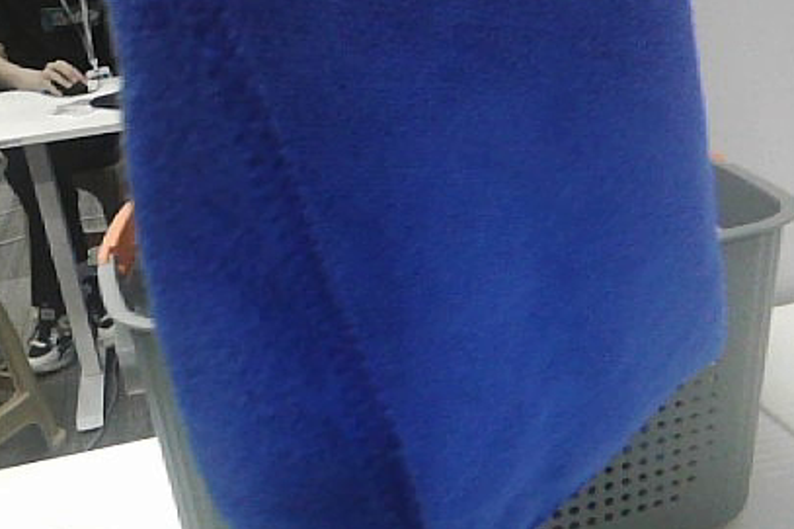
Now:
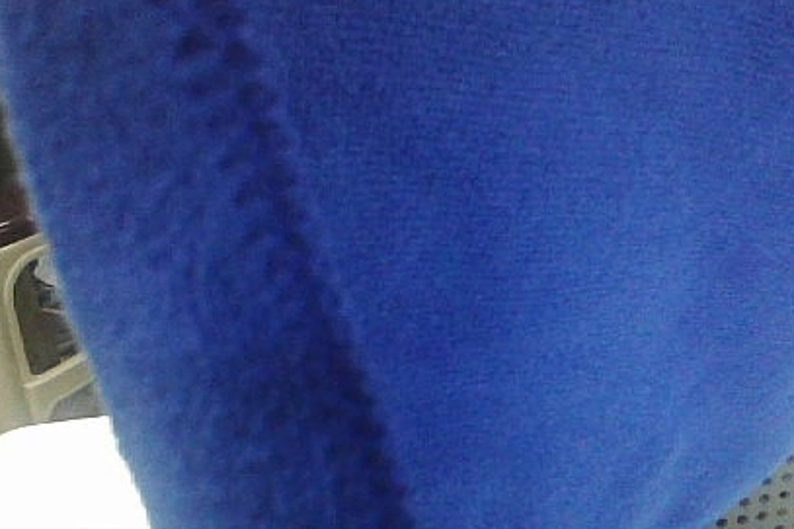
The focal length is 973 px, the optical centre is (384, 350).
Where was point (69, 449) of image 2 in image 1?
[14, 493]
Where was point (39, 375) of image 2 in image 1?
out of view
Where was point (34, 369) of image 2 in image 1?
out of view
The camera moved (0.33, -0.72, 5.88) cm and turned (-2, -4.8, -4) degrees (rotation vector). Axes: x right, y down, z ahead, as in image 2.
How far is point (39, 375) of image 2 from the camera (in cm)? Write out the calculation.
Match in image 1: out of view, so can't triangulate
Depth by eye ≈ 220.7 cm
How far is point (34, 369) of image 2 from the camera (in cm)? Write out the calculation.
Match in image 1: out of view, so can't triangulate
Depth by eye ≈ 222.4 cm
